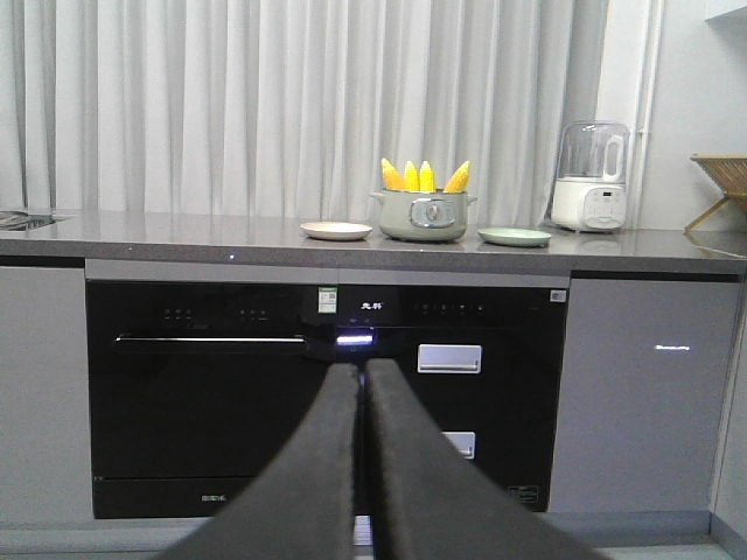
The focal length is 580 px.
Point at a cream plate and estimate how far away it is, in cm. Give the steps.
Position in the image: (335, 229)
Opposite edges: (302, 231), (371, 231)
Size in the image = 371 - 302 = 69 px
Actual size ≈ 18.1 cm
Depth = focal length × actual size / size in the image = 580 × 18.1 / 69 = 152.1 cm
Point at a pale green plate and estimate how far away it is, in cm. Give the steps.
Position in the image: (514, 237)
Opposite edges: (478, 234), (548, 240)
Size in the image = √((548 - 478)² + (240 - 234)²) = 70 px
Actual size ≈ 18.1 cm
Depth = focal length × actual size / size in the image = 580 × 18.1 / 70 = 150.0 cm
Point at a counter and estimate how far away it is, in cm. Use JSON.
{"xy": [351, 250], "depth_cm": 139.0}
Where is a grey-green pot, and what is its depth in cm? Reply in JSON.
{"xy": [423, 215], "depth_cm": 148.1}
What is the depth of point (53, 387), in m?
1.37
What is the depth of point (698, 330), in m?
1.51
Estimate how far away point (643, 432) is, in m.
1.56
